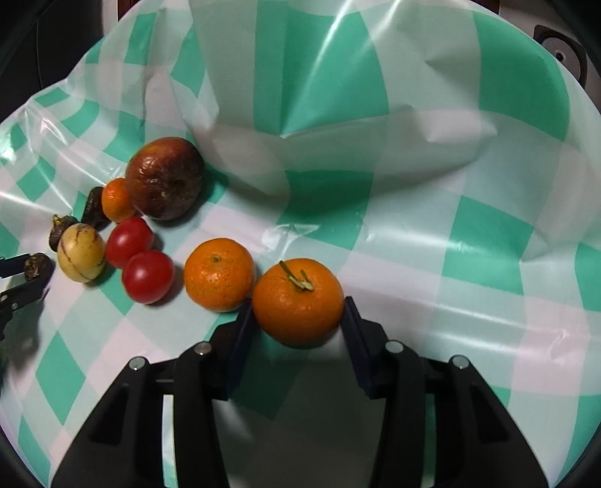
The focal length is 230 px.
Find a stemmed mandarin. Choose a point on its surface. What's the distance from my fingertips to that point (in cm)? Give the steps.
Where the fingertips would meet: pixel (303, 312), depth: about 12.9 cm
Stemmed mandarin: pixel (298, 300), depth: about 9.7 cm
Forward = object depth - fingertip depth = 9.7 - 12.9 = -3.2 cm
Right of the fingertips: about -0.2 cm
Down from the fingertips: about -1.4 cm
Total distance = sqrt(forward^2 + right^2 + down^2) = sqrt((-3.2)^2 + (-0.2)^2 + (-1.4)^2) = 3.5 cm
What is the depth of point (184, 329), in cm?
12.0
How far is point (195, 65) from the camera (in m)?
0.082
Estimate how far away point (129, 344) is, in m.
0.107
